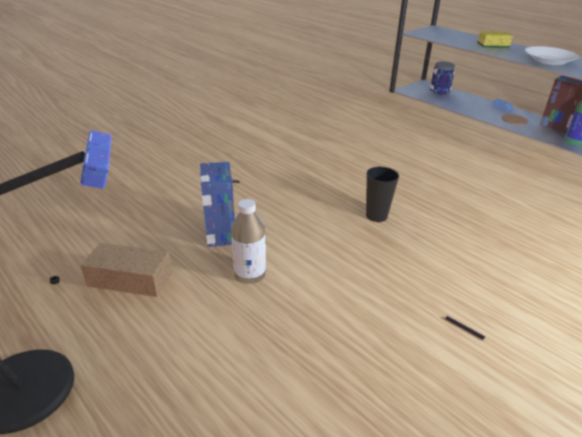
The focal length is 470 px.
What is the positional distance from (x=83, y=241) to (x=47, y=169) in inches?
20.92

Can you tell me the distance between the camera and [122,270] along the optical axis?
0.871 metres

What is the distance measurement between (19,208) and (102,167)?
0.756 metres

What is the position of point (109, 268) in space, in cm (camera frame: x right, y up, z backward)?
(-33.3, -9.2, -87.5)

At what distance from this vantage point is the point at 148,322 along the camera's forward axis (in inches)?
33.06

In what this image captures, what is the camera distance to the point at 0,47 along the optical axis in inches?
86.91

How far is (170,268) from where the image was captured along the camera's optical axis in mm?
935

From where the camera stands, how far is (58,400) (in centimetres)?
69.2

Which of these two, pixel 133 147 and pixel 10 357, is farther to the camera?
pixel 133 147

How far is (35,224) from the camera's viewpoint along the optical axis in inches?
42.40

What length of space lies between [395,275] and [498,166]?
617 mm

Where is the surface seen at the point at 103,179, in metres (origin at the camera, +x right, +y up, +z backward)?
(-0.202, 0.042, -0.518)

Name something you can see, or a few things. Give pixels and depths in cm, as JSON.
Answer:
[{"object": "box", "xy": [217, 202], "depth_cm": 95.9}, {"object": "bottle", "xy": [248, 244], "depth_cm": 87.0}, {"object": "cup", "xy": [379, 192], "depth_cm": 105.1}]

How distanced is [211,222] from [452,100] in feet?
3.916

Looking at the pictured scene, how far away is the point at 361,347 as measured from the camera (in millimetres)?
797

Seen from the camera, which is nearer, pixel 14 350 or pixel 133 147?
pixel 14 350

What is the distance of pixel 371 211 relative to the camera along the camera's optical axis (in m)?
1.093

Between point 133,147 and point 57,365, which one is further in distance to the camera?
point 133,147
